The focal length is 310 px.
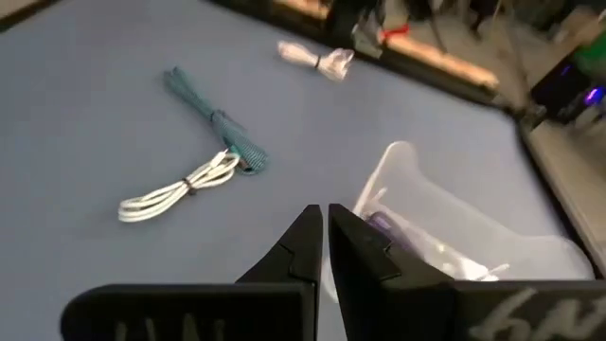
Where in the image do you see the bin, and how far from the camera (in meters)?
(454, 236), 0.344 meters

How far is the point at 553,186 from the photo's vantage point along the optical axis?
17.71 inches

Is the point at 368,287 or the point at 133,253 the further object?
the point at 133,253

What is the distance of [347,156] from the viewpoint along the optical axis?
1.203 ft

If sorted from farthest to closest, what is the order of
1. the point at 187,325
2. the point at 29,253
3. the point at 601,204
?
the point at 601,204 > the point at 29,253 > the point at 187,325

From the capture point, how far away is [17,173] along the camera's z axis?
23.4cm

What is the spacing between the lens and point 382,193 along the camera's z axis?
33.2 centimetres

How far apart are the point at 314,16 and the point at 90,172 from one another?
0.445 m

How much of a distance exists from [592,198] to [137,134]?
276.9cm

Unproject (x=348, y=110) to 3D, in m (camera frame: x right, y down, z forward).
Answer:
(0.066, -0.081, 0.429)

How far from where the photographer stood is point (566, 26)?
3.827m

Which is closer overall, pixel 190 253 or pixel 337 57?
pixel 190 253

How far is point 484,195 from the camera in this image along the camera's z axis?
1.335 feet

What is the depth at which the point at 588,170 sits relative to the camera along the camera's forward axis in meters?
2.292

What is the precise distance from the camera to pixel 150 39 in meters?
0.387

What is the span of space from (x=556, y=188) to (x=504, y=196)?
0.326 ft

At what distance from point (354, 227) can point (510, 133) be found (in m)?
0.584

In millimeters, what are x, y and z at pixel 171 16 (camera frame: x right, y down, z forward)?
(-184, -216, 435)
